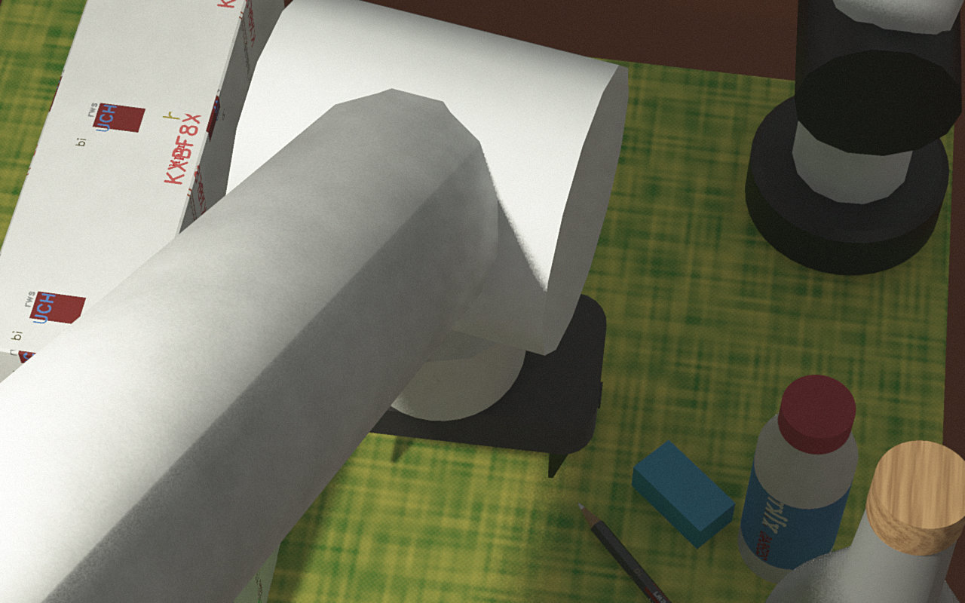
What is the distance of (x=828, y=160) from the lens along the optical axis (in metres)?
1.02

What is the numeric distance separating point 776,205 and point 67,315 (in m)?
0.45

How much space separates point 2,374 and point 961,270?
5.367ft

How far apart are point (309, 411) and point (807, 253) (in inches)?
23.31

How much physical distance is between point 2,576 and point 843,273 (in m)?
0.71

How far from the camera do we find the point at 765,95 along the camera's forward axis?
1.12 m

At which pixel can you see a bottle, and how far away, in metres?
(799, 479), 0.895 metres

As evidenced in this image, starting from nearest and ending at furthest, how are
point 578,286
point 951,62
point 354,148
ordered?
point 354,148 → point 578,286 → point 951,62

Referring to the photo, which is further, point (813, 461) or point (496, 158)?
point (813, 461)

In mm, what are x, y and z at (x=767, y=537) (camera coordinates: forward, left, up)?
(939, -122, -101)

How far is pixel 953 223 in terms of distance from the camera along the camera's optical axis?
2227 mm

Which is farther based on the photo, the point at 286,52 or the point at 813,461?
the point at 813,461

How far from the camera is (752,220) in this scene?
107.2 centimetres

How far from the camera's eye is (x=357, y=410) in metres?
0.52

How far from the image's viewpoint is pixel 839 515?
93.0 cm

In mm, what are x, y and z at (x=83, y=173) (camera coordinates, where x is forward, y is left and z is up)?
(711, 130, 41)

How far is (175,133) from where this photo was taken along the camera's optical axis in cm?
72.1

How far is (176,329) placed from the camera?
47.6 cm
